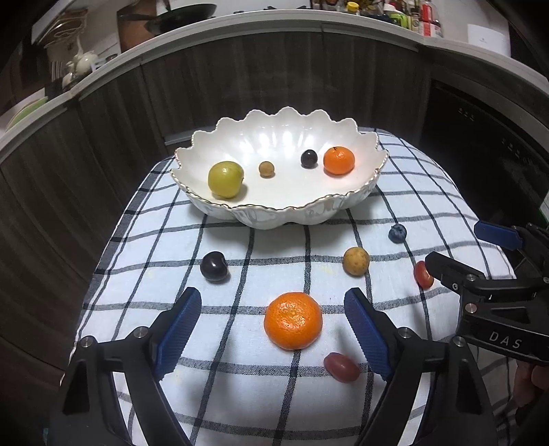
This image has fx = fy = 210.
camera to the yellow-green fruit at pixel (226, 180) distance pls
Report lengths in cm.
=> approximately 24.3 centimeters
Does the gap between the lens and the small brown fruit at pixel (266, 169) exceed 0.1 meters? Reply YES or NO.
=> YES
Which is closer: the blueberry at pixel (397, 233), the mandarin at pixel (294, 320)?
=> the mandarin
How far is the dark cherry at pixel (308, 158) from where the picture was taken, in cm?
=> approximately 29.7 centimeters
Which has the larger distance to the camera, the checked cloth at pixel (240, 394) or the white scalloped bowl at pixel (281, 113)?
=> the white scalloped bowl
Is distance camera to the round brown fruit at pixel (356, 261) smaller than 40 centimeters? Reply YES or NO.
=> YES
